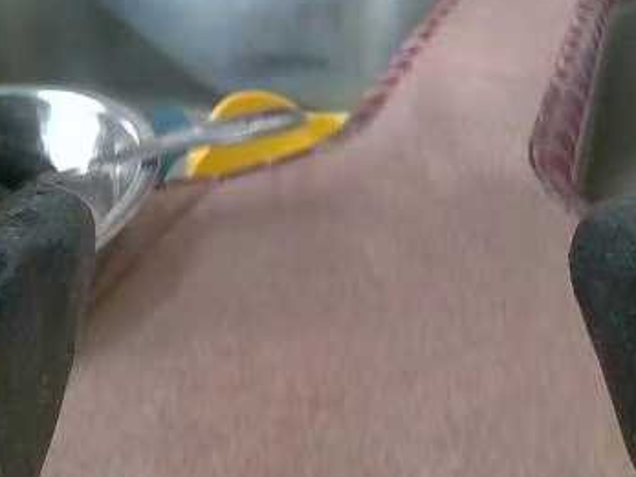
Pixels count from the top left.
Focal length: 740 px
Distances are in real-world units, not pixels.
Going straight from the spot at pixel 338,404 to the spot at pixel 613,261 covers 0.095 m.
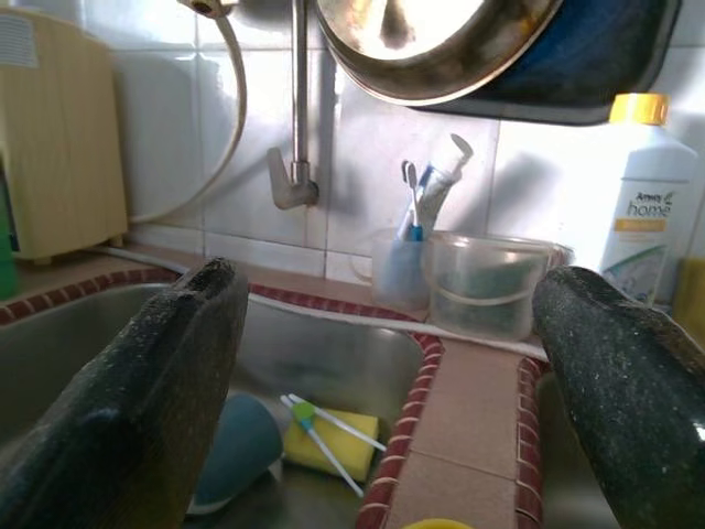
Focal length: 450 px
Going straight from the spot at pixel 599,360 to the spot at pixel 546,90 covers 0.397 m.
